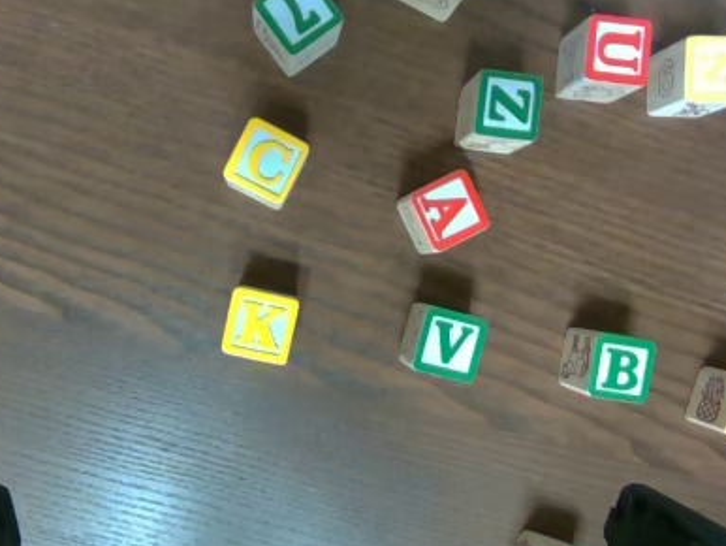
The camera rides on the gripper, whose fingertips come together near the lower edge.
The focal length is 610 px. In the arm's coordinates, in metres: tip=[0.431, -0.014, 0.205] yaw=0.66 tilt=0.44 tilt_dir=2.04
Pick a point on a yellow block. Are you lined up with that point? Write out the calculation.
Yellow block: at (262, 313)
Spot straight below the gripper: (268, 361)
Gap right in the image ≈ -0.003 m
Gap up in the image ≈ 0.025 m
Image right, in the arm's axes = (cos(yaw), sin(yaw)) = (cos(0.66), sin(0.66)) = (0.790, 0.613)
Image up, in the arm's axes = (-sin(yaw), cos(yaw)) = (-0.613, 0.790)
Move = gap right × image right + gap up × image up = -0.003 × (0.790, 0.613) + 0.025 × (-0.613, 0.790) = (-0.018, 0.018) m
Target = tip + move = (0.431, -0.014) + (-0.018, 0.018) = (0.413, 0.004) m
Distance to move = √((-0.018)² + 0.018²) = 0.025 m
Lined up (within 0.02 m)? 0.025 ≥ 0.02, so no
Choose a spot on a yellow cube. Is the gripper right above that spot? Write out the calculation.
Yellow cube: at (268, 160)
Spot straight below the gripper: (268, 361)
Gap right in the image ≈ -0.002 m
Gap up in the image ≈ 0.092 m
Image right, in the arm's axes = (cos(yaw), sin(yaw)) = (cos(0.66), sin(0.66)) = (0.790, 0.613)
Image up, in the arm's axes = (-sin(yaw), cos(yaw)) = (-0.613, 0.790)
Move = gap right × image right + gap up × image up = -0.002 × (0.790, 0.613) + 0.092 × (-0.613, 0.790) = (-0.058, 0.071) m
Target = tip + move = (0.431, -0.014) + (-0.058, 0.071) = (0.373, 0.057) m
Distance to move = √((-0.058)² + 0.071²) = 0.092 m
Lined up (within 0.02 m)? 0.092 ≥ 0.02, so no
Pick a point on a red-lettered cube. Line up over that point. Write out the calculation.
Red-lettered cube: at (442, 211)
Spot straight below the gripper: (268, 361)
Gap right in the image ≈ 0.078 m
Gap up in the image ≈ 0.071 m
Image right, in the arm's axes = (cos(yaw), sin(yaw)) = (cos(0.66), sin(0.66)) = (0.790, 0.613)
Image up, in the arm's axes = (-sin(yaw), cos(yaw)) = (-0.613, 0.790)
Move = gap right × image right + gap up × image up = 0.078 × (0.790, 0.613) + 0.071 × (-0.613, 0.790) = (0.018, 0.104) m
Target = tip + move = (0.431, -0.014) + (0.018, 0.104) = (0.449, 0.090) m
Distance to move = √(0.018² + 0.104²) = 0.106 m
Already lined up (within 0.02 m)? 0.106 ≥ 0.02, so no
